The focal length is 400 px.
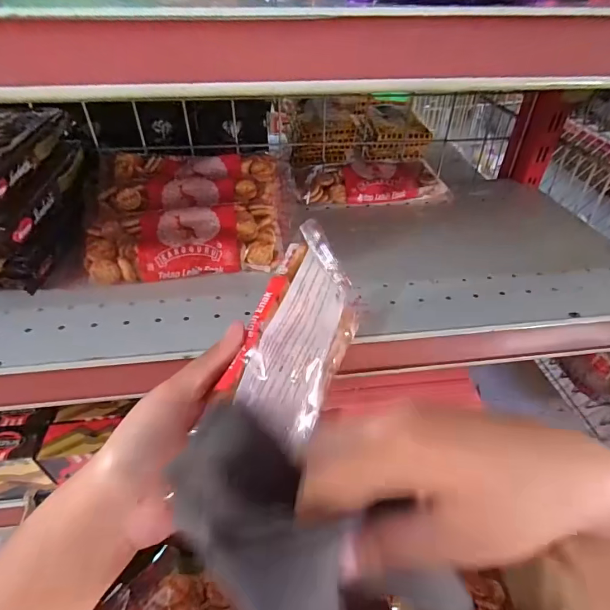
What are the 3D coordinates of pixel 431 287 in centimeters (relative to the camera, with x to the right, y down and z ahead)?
(11.4, -1.6, 36.5)

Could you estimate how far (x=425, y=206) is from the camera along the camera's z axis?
1.654ft

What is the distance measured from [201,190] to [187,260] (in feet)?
0.32

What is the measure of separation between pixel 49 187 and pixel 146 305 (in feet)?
0.53

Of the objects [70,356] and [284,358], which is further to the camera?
[70,356]

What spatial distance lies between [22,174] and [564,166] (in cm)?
62.2

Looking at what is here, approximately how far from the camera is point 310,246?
289mm

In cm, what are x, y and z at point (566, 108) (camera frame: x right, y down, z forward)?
(31.4, -23.6, 49.1)

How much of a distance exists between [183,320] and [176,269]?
58mm

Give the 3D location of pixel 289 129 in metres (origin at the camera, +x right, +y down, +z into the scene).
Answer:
(-0.026, -0.293, 0.689)

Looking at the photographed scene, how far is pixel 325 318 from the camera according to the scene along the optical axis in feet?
0.89

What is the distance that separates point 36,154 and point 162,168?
0.12 meters

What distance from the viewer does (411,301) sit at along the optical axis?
13.79 inches

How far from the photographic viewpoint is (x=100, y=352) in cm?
30.5

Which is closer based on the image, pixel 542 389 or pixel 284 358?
pixel 284 358

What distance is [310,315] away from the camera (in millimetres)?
263

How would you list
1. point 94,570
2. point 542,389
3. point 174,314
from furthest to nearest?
point 542,389 > point 174,314 > point 94,570

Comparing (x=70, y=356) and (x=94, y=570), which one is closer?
(x=94, y=570)

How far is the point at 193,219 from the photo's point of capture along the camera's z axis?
0.38 metres

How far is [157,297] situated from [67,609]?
223 mm

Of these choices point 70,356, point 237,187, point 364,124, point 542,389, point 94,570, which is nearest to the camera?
point 94,570

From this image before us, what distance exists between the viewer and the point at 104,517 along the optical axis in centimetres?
19.2

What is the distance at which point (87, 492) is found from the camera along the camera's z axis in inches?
7.55
